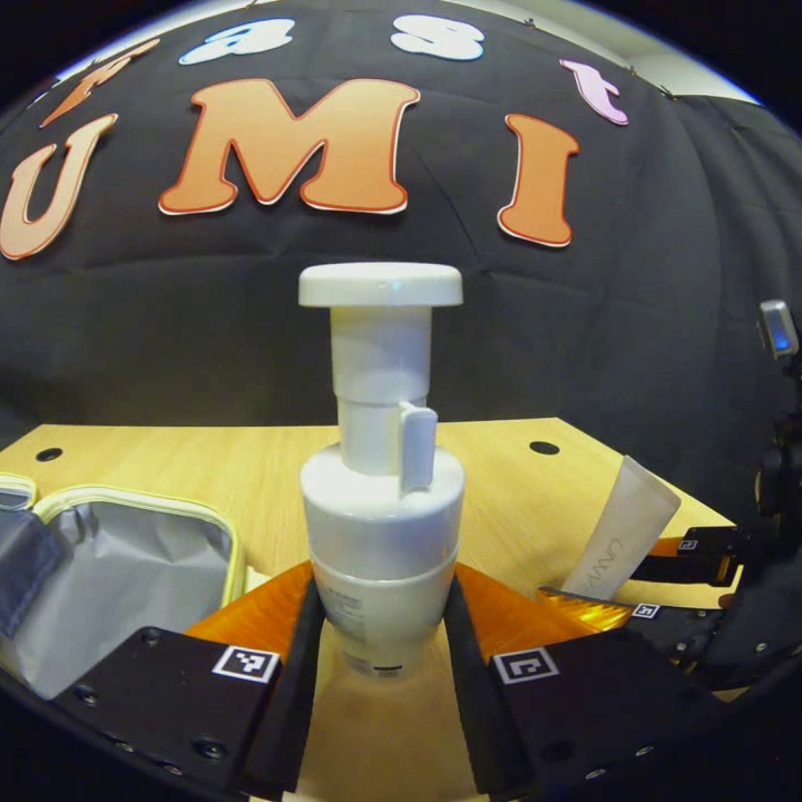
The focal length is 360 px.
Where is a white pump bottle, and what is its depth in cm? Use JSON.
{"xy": [380, 482], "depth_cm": 8.6}
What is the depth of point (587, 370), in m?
0.674
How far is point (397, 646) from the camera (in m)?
0.103
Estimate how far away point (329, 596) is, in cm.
10.0
